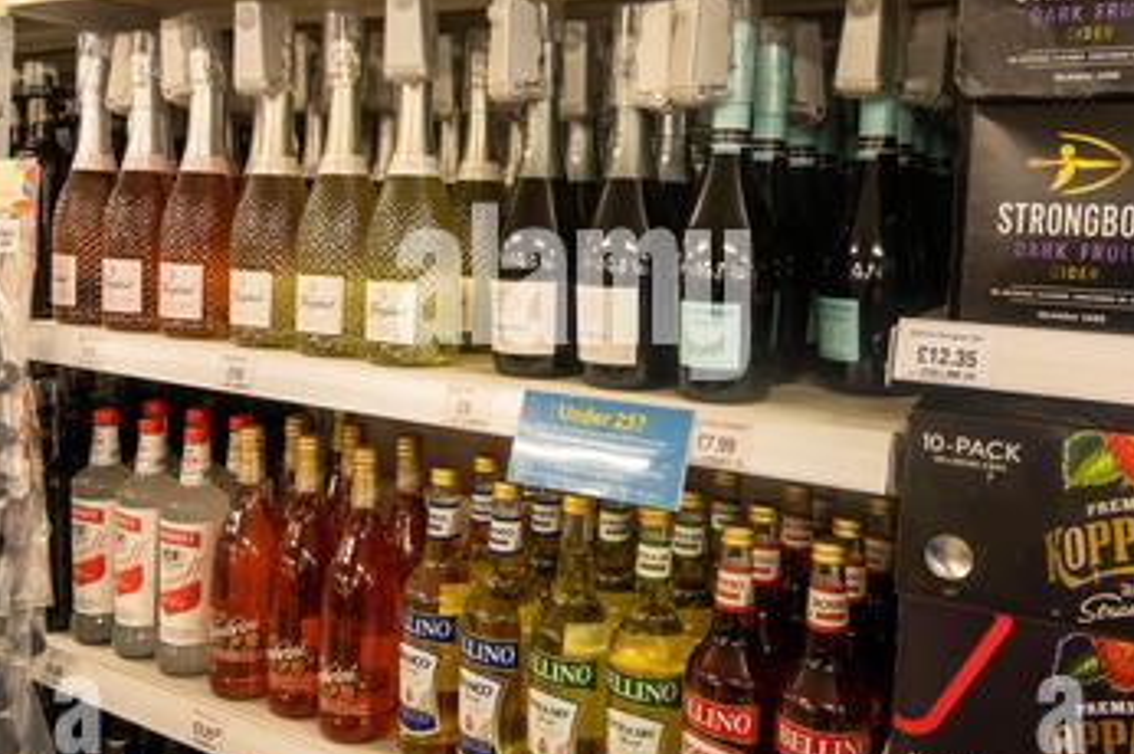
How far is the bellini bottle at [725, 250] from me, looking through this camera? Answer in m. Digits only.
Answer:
1.073
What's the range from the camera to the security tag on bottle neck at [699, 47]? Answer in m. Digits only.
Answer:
1.024
